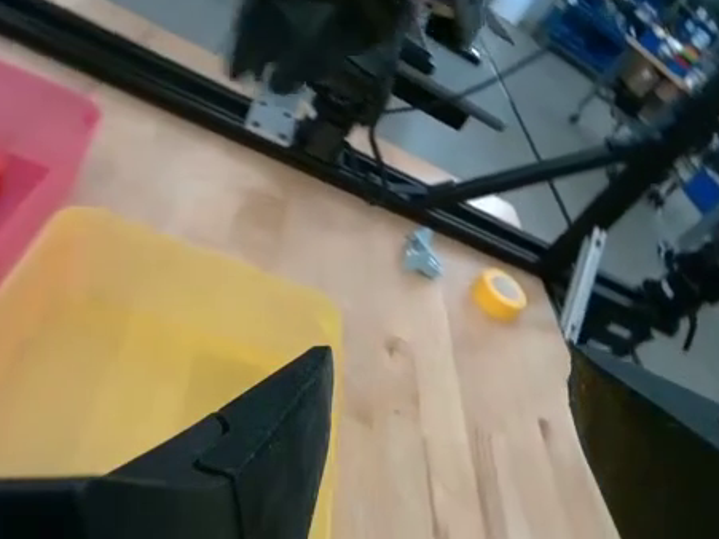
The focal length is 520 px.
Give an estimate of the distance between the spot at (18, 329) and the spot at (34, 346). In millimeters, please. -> 23
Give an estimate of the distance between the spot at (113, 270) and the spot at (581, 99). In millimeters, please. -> 5389
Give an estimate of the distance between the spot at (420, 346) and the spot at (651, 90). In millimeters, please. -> 5158
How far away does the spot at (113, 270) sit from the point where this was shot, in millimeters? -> 347
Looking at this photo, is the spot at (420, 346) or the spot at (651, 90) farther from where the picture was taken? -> spot at (651, 90)
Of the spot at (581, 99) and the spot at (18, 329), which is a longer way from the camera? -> spot at (581, 99)
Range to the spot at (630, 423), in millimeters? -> 78
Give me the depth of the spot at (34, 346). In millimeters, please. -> 316
